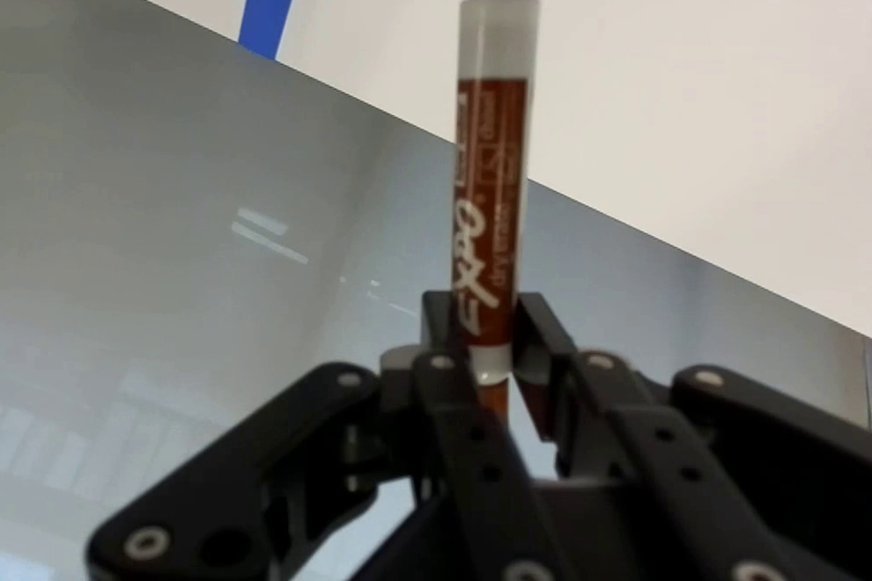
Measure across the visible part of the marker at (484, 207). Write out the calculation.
Real size ≈ 1.6 cm
Opposite edges: (453, 205), (523, 210)
Apparent size = √((523 − 453)² + (210 − 205)²) = 70 px
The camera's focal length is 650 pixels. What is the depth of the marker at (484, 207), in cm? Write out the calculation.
Distance from the camera = focal length × real size ÷ apparent size = 650 × 1.6 ÷ 70 = 14.9 cm
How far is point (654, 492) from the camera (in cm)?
8.5
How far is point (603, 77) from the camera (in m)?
0.329
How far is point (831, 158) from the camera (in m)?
0.333
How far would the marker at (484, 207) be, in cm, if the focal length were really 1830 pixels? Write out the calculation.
Distance from the camera = focal length × real size ÷ apparent size = 1830 × 1.6 ÷ 70 = 41.8 cm
